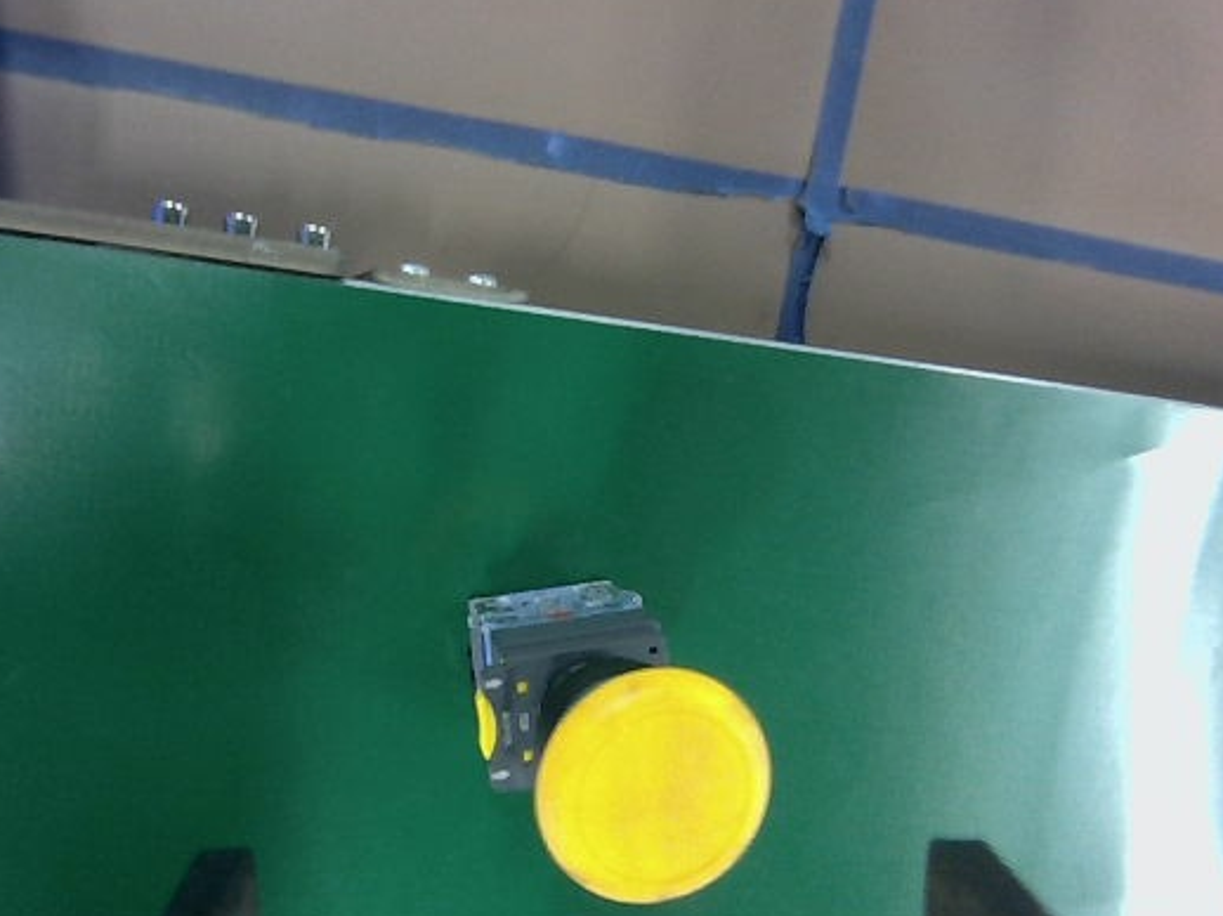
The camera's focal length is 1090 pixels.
distance camera to the yellow button at (650, 796)	19.6 cm
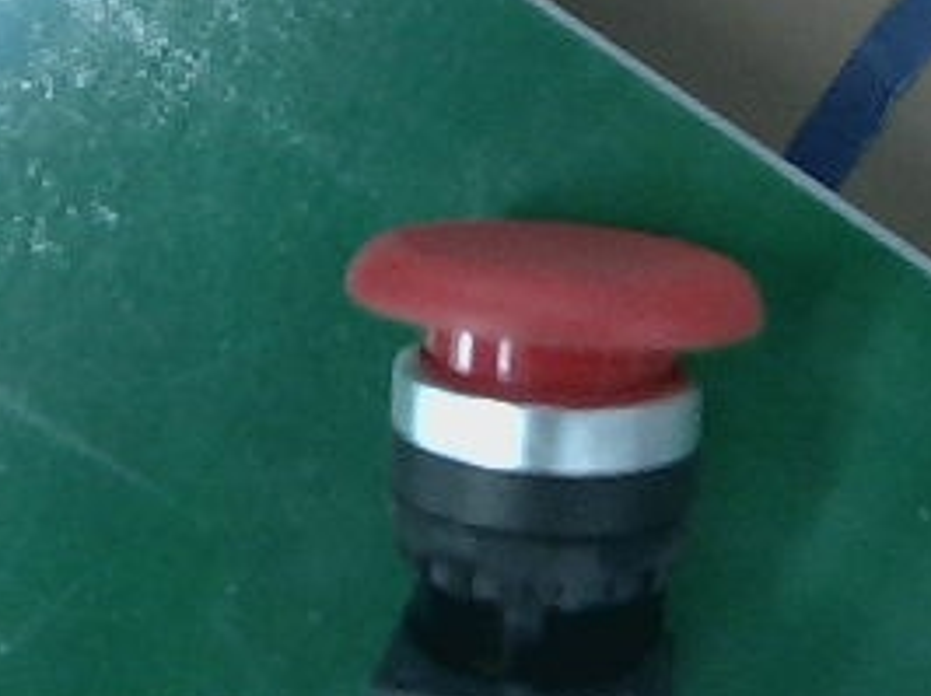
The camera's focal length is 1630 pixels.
distance camera to the red button at (540, 313)	15.6 cm
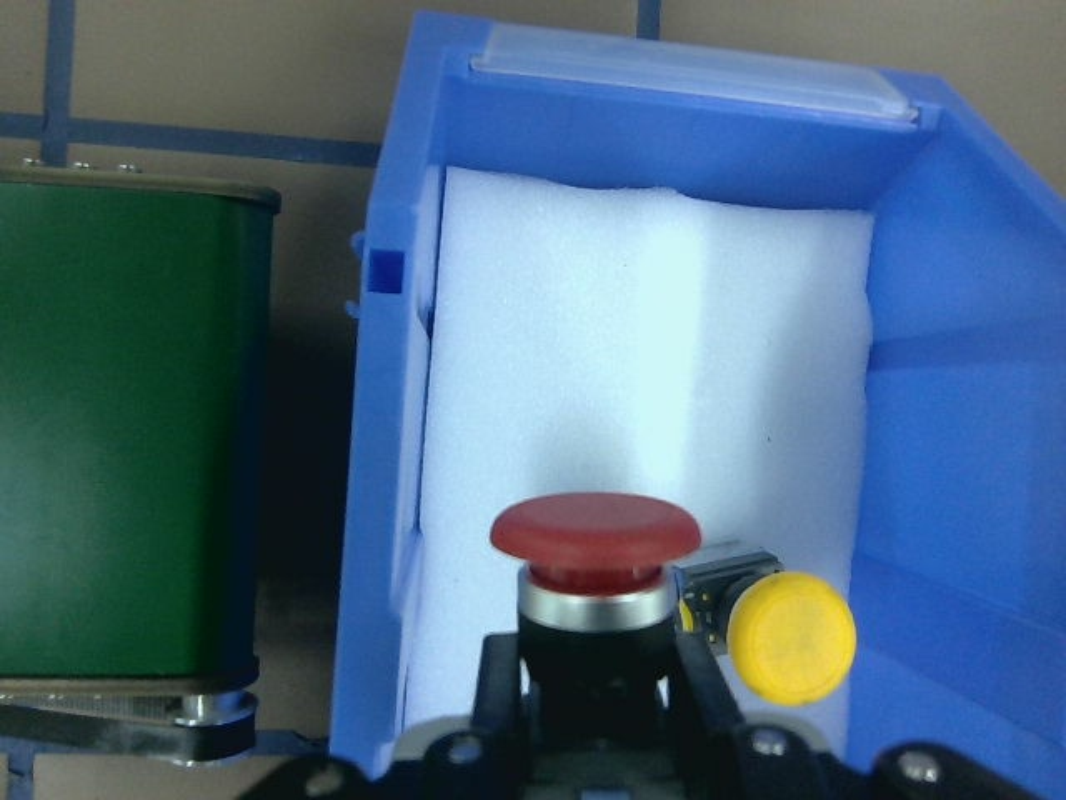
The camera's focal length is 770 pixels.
distance camera to the yellow button at (790, 634)	22.0 cm
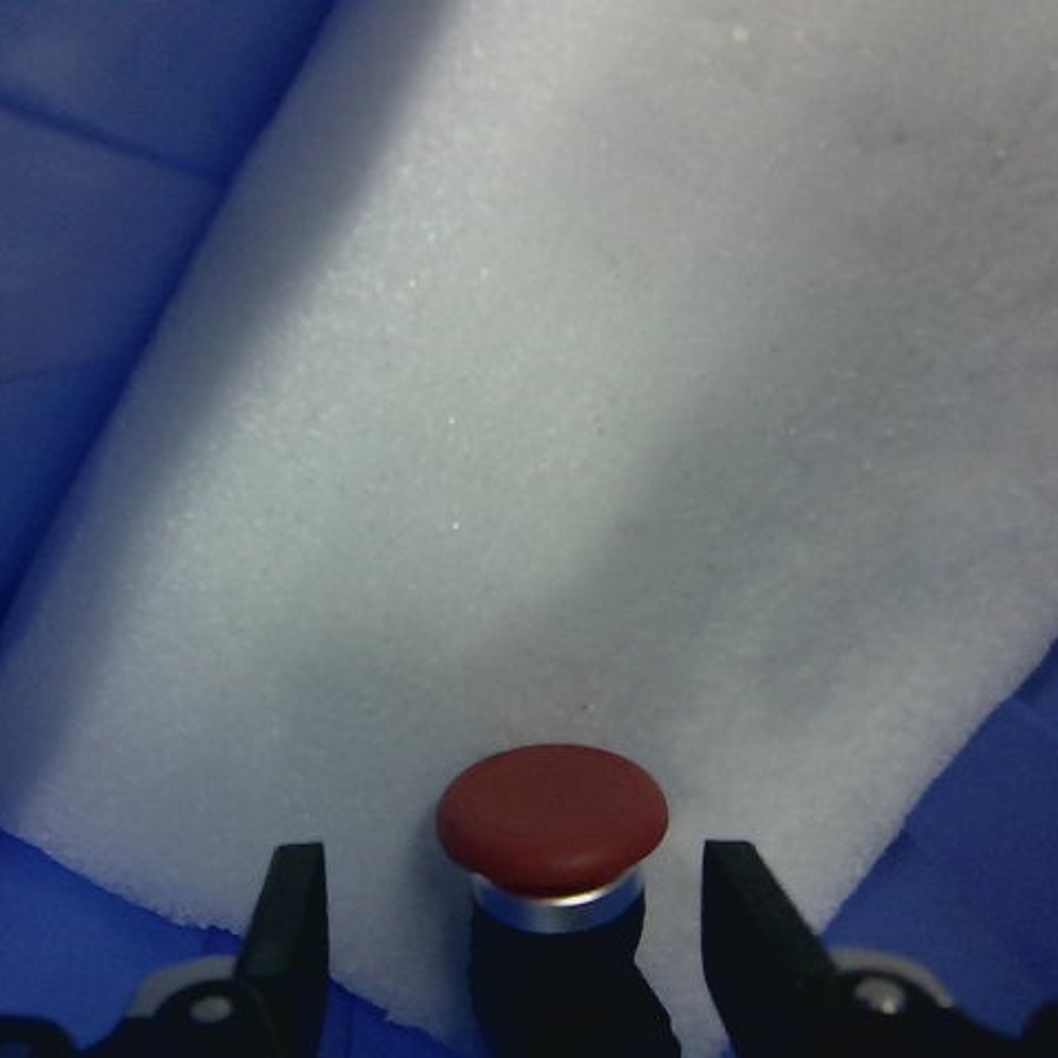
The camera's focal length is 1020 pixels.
distance camera to the red button at (549, 821)	16.8 cm
